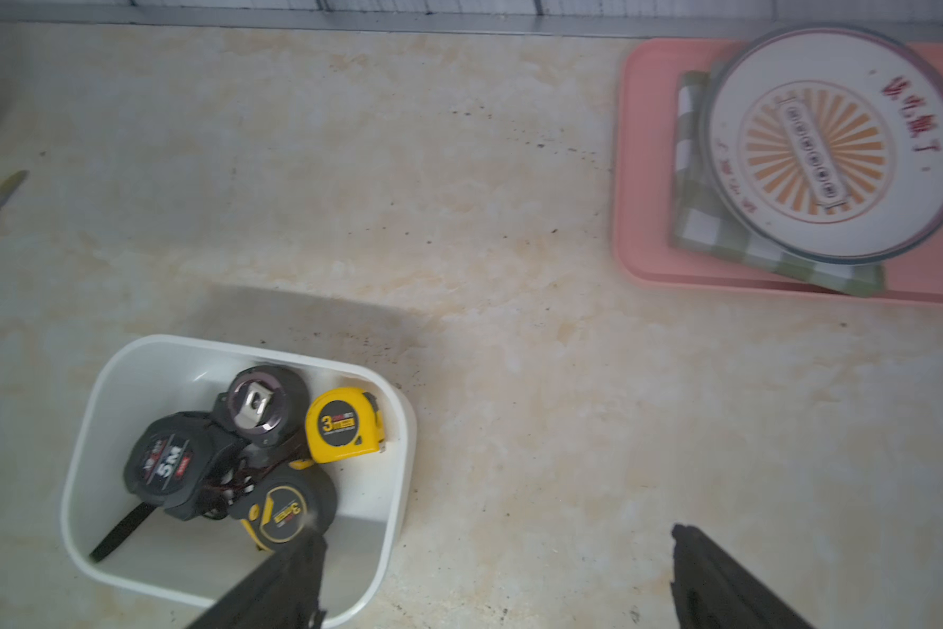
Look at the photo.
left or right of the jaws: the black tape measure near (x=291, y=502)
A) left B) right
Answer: A
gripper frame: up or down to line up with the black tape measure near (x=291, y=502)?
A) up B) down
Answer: B
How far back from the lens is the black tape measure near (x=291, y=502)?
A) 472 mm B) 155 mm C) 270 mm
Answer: C
